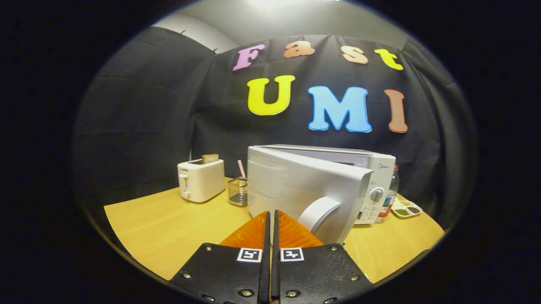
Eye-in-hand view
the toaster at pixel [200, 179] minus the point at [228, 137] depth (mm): -401
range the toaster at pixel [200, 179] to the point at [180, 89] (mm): 787
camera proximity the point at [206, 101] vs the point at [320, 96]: point at [320, 96]
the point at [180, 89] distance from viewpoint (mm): 673
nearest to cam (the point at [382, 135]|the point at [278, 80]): point at [382, 135]
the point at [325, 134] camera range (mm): 636
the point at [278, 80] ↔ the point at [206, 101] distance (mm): 534
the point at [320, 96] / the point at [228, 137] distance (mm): 590
